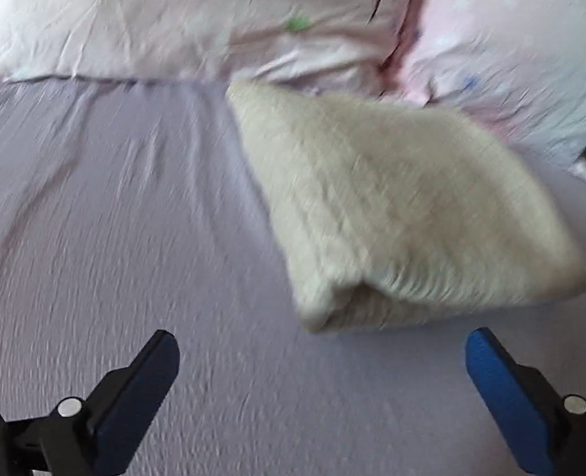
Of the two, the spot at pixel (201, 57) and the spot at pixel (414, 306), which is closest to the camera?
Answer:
The spot at pixel (414, 306).
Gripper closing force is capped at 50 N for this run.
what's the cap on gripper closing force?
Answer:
50 N
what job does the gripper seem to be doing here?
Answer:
It seems to be folding or picking up a cloth on a bed.
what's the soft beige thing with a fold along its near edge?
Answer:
It looks like a folded towel or similar thick cloth.
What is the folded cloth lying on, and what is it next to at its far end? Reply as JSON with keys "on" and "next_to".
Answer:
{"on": "bed sheet", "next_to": "pillows"}
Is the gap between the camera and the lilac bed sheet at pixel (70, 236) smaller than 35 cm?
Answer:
Yes.
